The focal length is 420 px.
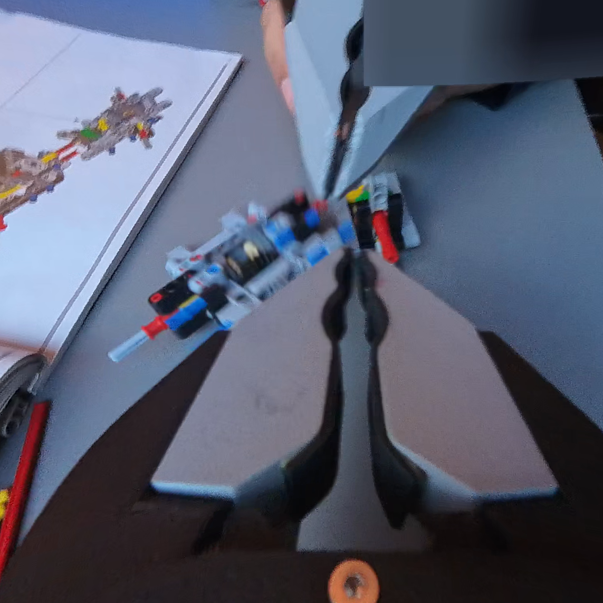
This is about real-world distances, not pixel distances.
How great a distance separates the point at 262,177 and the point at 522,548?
0.24 metres

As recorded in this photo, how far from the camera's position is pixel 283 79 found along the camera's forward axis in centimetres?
19.6

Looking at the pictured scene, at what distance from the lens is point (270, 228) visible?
0.20 metres

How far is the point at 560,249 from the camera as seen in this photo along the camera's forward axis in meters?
0.23

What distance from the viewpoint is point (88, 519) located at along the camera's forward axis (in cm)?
6.6

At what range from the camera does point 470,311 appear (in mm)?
208

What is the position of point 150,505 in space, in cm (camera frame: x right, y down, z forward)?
(-2.1, 3.0, 6.7)

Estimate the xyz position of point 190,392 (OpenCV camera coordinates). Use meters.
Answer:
(-0.020, 0.017, 0.085)

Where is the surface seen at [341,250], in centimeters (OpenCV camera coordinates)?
(1.3, -1.6, 12.8)

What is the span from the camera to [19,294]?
22.0cm

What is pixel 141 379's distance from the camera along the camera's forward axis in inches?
7.82

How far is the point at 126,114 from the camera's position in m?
0.29

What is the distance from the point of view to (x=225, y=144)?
0.926 ft
